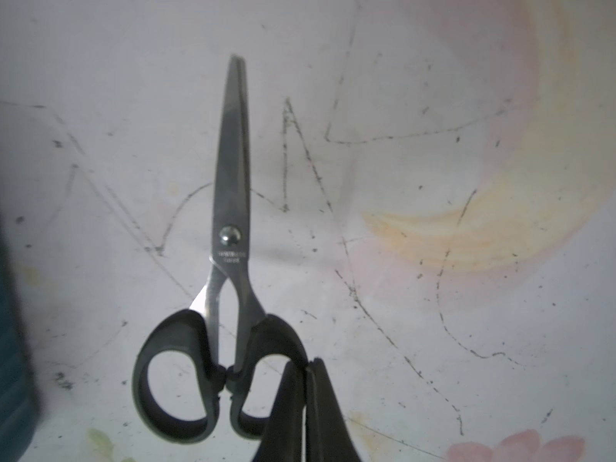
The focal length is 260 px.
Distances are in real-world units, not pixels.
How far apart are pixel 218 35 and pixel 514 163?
15.2cm

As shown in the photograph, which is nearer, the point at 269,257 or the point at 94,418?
the point at 269,257

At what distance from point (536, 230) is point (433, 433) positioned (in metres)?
0.145

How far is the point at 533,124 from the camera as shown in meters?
0.126

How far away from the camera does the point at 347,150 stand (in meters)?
0.127

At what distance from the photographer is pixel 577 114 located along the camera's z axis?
12.6cm

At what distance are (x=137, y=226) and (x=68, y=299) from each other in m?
0.062

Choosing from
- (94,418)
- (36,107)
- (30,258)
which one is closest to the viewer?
(36,107)

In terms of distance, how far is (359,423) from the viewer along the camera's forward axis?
0.182m

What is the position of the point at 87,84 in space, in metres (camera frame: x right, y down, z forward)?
(-0.100, -0.062, 0.114)

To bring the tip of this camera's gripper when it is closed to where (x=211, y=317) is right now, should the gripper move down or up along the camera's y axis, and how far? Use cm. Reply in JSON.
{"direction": "up", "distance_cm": 1.8}

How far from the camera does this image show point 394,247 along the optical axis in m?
0.143

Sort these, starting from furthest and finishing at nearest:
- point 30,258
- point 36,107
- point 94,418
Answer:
point 94,418, point 30,258, point 36,107

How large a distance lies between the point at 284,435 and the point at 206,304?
0.168ft

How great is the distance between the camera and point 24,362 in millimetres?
153

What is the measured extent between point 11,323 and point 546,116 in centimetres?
29.8

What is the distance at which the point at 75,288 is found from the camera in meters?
0.143

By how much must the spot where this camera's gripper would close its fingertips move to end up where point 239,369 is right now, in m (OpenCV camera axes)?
(-0.024, 0.000, 0.004)

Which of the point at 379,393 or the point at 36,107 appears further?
the point at 379,393

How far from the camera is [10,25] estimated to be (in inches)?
4.16

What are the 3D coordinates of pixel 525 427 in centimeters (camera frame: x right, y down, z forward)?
(15.2, 12.8, 18.8)

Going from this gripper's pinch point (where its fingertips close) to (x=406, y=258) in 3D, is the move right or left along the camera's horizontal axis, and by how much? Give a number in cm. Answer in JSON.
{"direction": "right", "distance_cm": 5.6}

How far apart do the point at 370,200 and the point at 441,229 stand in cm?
4.2

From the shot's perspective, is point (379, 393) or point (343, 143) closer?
point (343, 143)

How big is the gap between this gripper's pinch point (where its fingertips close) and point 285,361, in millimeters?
74

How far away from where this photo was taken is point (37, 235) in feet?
0.437

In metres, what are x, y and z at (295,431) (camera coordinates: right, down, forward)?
(-0.003, 0.047, 0.066)
